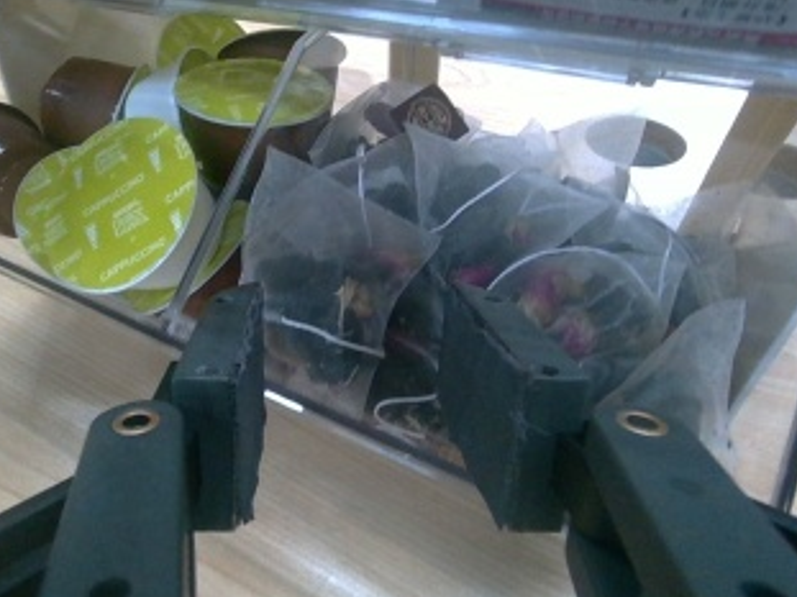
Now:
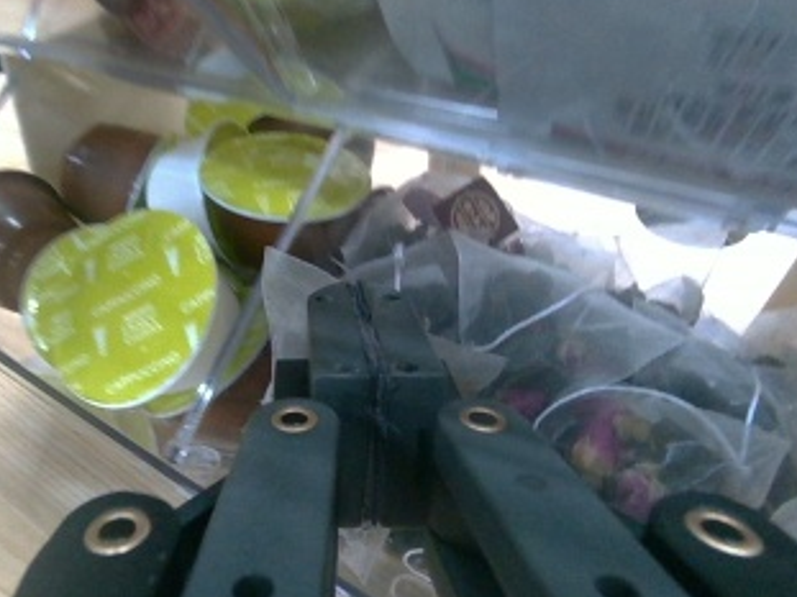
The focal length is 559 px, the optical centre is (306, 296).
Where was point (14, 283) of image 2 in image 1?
[4, 206]
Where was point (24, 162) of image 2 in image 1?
[4, 98]
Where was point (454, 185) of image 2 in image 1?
[410, 94]
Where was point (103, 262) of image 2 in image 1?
[90, 169]
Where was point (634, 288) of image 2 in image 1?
[572, 175]
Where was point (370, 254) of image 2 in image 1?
[335, 157]
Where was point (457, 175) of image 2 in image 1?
[413, 84]
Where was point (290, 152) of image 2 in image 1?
[258, 72]
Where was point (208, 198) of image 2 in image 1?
[184, 112]
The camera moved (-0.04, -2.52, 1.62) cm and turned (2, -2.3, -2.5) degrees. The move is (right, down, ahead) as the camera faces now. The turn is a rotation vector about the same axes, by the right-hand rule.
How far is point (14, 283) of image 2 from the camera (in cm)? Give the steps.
In image 1: (4, 206)
Lens distortion: small
With the camera's turn undone = (4, 206) rotated by (-2, 2.3, 2.5) degrees = (38, 215)
Shift in y = 215 - 283 = -68 px
Pixels from centre = 215 - 296 = -81 px
Depth = (focal length * move down - pixels from centre * move ahead) / shift = (559 * (-2.52) - (-81) * 1.62) / (-68) = (-1408.68 - (-131.22)) / (-68) = -1277.46 / (-68) = 18.8 cm
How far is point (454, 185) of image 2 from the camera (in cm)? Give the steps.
In image 1: (410, 94)
Lens distortion: small
With the camera's turn undone = (410, 94) rotated by (-2, 2.3, 2.5) degrees = (440, 119)
Shift in y = 119 - 185 = -66 px
Pixels from centre = 119 - 296 = -177 px
Depth = (focal length * move down - pixels from centre * move ahead) / shift = (559 * (-2.52) - (-177) * 1.62) / (-66) = (-1408.68 - (-286.74)) / (-66) = -1121.94 / (-66) = 17.0 cm
